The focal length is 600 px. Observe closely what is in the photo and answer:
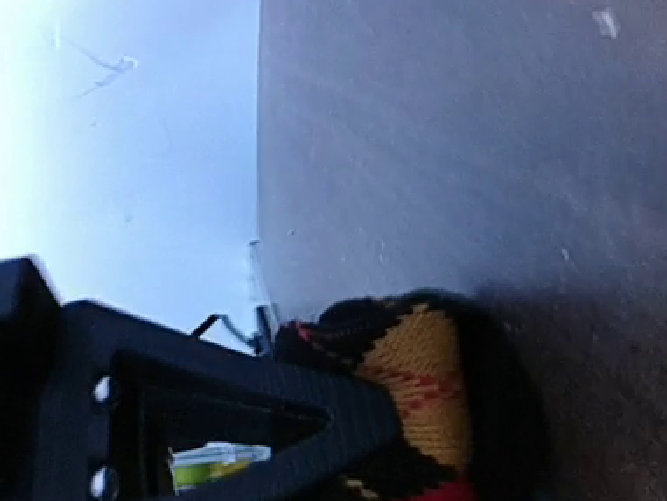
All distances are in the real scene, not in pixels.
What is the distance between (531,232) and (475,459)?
0.166ft

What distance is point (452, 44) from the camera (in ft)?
0.507

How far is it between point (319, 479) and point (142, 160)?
1.890ft

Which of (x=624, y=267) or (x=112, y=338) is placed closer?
(x=624, y=267)

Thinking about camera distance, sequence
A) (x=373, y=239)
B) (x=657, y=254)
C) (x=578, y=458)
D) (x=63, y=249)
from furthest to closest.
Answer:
(x=63, y=249) → (x=373, y=239) → (x=578, y=458) → (x=657, y=254)

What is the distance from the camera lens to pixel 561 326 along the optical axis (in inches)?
4.47

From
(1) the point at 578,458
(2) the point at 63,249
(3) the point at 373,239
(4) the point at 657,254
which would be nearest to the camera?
(4) the point at 657,254

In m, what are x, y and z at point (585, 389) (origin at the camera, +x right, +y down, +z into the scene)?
(0.049, 0.027, 0.106)

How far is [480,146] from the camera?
0.469ft

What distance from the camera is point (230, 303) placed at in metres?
0.733

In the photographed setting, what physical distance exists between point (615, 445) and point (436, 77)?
11.3 cm

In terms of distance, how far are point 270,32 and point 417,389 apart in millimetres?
402

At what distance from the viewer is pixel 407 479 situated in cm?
11.1

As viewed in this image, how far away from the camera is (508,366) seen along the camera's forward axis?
0.424 ft

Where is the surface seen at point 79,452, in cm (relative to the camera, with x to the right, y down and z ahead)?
(-5.1, 3.9, 10.7)

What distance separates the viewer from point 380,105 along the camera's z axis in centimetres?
21.5

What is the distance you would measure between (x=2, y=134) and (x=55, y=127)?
0.062 m

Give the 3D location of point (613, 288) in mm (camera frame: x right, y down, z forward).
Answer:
(50, 6, 97)

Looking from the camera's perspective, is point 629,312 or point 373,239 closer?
point 629,312

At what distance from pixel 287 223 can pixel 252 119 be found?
258 millimetres

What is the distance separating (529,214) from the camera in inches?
4.88

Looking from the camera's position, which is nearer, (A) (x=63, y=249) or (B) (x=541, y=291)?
(B) (x=541, y=291)

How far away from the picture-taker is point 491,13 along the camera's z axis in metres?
0.133
